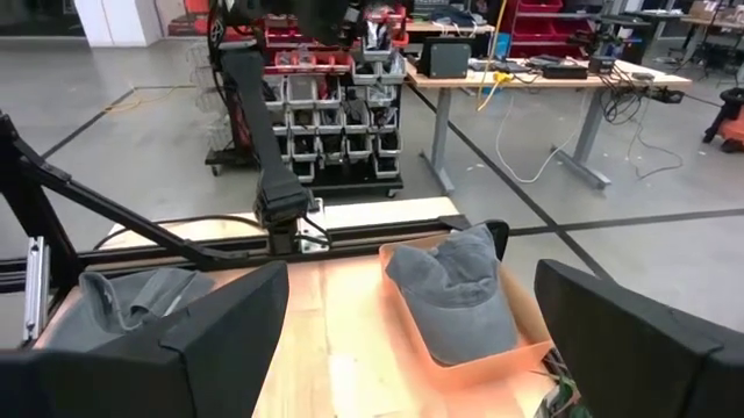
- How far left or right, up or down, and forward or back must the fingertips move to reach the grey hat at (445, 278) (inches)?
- Right by 3.6 in; down by 8.8 in; forward by 14.8 in
